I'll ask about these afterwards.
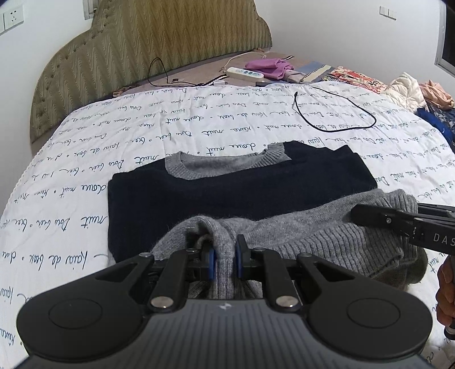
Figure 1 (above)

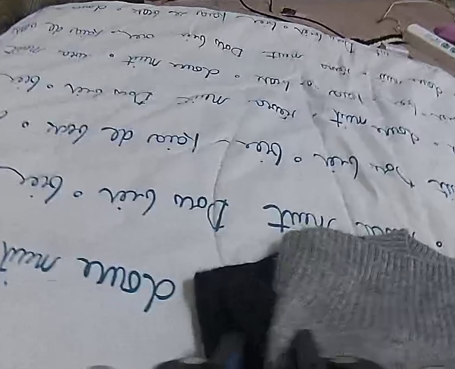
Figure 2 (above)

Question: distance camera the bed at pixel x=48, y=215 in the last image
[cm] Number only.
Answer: 22.3

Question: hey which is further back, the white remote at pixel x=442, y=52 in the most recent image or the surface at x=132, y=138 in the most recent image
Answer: white remote at pixel x=442, y=52 in the most recent image

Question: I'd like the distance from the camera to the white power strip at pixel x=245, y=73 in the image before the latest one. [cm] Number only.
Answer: 86.2

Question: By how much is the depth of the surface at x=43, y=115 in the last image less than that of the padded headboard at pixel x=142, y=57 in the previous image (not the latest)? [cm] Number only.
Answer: 51.5

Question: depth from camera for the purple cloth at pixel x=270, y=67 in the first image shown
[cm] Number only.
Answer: 90.3

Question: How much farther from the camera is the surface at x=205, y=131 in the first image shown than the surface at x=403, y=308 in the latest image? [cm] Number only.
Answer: 26.3

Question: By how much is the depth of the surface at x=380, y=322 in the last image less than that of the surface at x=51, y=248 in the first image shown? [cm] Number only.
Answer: 5.4

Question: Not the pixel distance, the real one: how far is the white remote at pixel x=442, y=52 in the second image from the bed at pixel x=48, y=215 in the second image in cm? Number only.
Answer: 80.4

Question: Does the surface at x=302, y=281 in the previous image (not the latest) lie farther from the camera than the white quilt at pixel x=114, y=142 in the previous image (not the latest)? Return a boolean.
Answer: False

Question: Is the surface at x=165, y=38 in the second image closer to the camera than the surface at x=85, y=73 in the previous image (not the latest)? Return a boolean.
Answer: True

